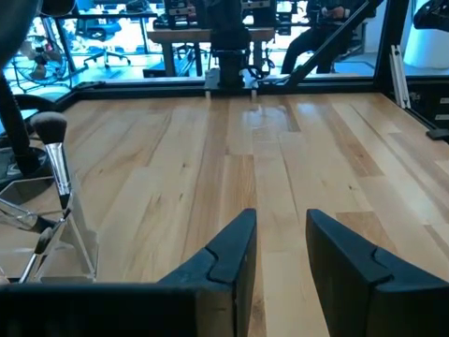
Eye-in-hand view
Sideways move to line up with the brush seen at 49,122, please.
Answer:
left by 19.2 cm
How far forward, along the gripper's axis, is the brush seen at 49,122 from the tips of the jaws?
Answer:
approx. 16.5 cm
